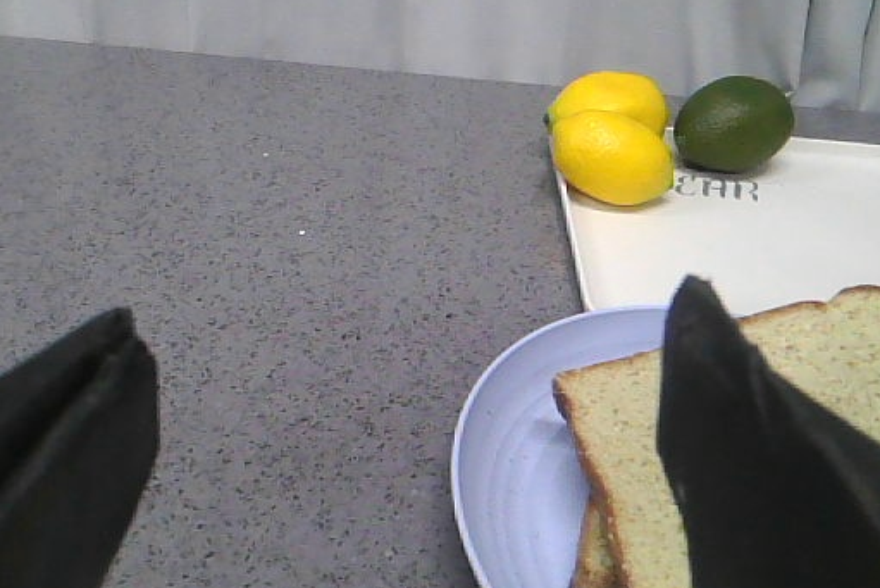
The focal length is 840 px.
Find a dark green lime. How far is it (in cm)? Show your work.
Position in the image: (734, 123)
Edges: (674, 125), (793, 125)
Span in the image = 793 - 674 = 119 px
Physical span ≈ 7.8 cm
Distance = focal length · physical span / span in the image = 840 · 7.8 / 119 = 55.1 cm
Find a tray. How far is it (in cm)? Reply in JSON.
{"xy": [772, 235], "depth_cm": 53.3}
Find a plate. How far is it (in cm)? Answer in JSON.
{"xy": [514, 468], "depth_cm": 33.9}
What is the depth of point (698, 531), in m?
0.098
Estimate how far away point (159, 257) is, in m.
0.465
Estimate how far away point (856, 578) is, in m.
0.072
